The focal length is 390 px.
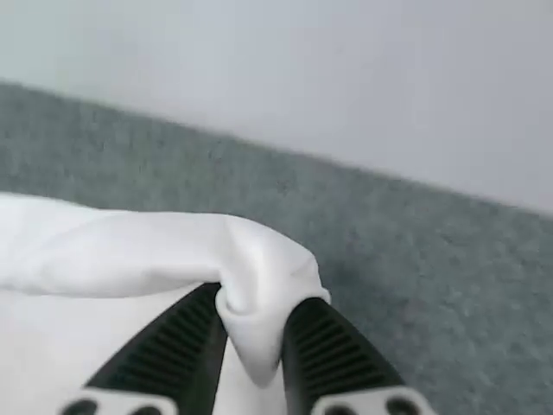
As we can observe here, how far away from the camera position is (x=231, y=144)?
0.410 m

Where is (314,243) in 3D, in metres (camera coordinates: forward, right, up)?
(0.368, 0.028, -0.034)

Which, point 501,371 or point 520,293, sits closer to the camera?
point 501,371

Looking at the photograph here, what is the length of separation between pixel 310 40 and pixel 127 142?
0.198 metres

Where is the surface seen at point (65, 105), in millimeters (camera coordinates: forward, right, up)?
(387, -217, 102)

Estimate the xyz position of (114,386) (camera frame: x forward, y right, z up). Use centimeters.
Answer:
(7.7, -3.3, -3.5)

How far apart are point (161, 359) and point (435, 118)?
14.72 inches

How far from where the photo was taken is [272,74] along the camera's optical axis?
36.4 centimetres

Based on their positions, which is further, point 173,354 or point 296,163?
point 296,163

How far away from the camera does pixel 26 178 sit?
334mm

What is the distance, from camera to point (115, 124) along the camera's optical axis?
1.275ft

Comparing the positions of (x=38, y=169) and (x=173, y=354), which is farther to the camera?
(x=38, y=169)

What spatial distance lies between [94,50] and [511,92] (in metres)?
0.384

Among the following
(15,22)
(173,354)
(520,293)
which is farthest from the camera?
(520,293)

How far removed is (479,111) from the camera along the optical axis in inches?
15.00

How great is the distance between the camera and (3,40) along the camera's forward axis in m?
0.350

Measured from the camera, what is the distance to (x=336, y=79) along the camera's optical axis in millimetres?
364

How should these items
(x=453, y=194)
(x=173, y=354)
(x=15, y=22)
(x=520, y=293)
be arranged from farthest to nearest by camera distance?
(x=453, y=194) → (x=520, y=293) → (x=15, y=22) → (x=173, y=354)

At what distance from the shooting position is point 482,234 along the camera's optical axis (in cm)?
42.7

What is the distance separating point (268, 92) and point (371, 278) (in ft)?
0.668

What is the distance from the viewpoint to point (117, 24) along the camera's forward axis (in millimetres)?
335

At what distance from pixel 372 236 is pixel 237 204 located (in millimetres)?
138

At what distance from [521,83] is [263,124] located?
9.60 inches
